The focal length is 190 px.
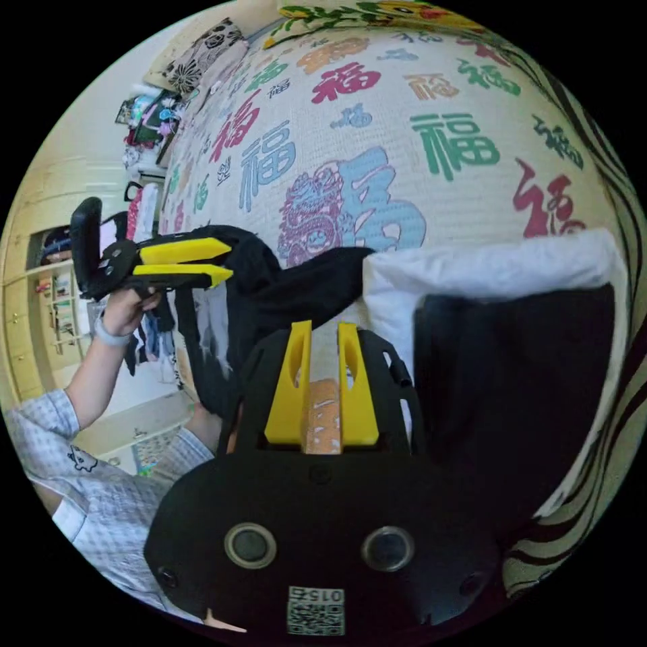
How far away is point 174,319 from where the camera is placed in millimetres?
625

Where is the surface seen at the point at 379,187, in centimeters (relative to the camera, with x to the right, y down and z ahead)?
(5.9, -15.2, 16.6)

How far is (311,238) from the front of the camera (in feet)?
0.720

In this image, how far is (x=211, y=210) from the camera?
1.109 feet

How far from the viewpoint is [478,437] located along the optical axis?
4.08 inches

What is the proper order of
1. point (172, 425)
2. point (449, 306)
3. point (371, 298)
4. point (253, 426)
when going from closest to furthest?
point (253, 426), point (449, 306), point (371, 298), point (172, 425)

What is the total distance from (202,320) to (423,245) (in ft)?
1.627

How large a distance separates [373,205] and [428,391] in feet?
0.626

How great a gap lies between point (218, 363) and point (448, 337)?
1.530 ft

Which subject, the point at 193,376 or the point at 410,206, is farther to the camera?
the point at 193,376

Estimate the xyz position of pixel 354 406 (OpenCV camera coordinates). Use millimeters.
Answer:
(11, 30, 69)

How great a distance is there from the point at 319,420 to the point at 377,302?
0.202 m

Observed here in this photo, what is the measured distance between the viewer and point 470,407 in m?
0.108

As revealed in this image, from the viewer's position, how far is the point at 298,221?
22.4 centimetres

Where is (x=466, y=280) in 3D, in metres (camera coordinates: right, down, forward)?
(0.092, -0.031, 0.100)

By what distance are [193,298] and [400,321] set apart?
521 mm

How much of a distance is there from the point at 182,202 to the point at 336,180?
0.643 metres

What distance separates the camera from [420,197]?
0.490ft

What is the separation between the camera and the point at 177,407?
2.255 metres

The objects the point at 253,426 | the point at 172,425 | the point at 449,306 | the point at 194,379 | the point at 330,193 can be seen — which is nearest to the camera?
the point at 253,426

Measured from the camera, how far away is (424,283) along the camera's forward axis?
11.7cm

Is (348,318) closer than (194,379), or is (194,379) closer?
(348,318)
